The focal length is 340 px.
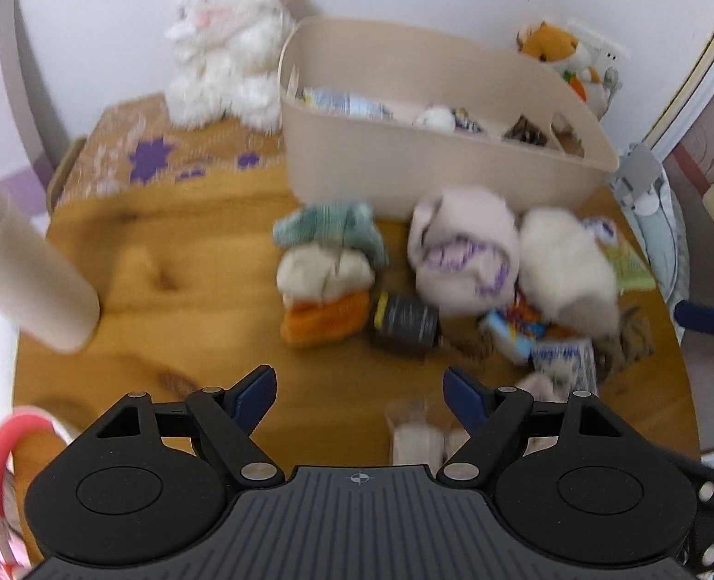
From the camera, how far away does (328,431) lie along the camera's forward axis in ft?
0.742

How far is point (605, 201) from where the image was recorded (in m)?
0.411

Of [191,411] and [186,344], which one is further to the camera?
[186,344]

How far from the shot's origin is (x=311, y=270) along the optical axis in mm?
218

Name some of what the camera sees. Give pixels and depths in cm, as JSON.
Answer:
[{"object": "beige bin", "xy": [408, 159], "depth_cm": 22.9}, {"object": "orange hamster", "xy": [559, 49], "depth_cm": 33.1}, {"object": "fluffy white ball", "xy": [568, 270], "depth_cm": 21.5}, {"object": "dark jar", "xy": [405, 318], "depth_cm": 23.5}, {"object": "white plush rabbit", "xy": [228, 49], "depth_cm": 23.7}, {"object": "wooden table", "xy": [187, 265], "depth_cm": 25.8}]

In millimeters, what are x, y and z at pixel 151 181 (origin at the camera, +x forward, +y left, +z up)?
(287, 208, 111)

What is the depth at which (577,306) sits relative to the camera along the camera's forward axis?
211mm

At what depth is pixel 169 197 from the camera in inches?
11.13

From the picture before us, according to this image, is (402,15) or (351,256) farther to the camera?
(402,15)

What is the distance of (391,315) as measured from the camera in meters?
0.234

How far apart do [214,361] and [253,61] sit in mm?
268

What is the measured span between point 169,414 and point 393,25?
388mm

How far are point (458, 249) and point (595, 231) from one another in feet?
0.489

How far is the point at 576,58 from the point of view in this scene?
0.324 m

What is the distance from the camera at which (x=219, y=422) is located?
0.255ft

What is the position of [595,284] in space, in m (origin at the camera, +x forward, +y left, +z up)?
(0.205, -0.173, 0.005)

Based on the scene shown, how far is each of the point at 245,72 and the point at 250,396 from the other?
29.7cm

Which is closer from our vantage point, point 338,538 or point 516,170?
point 338,538
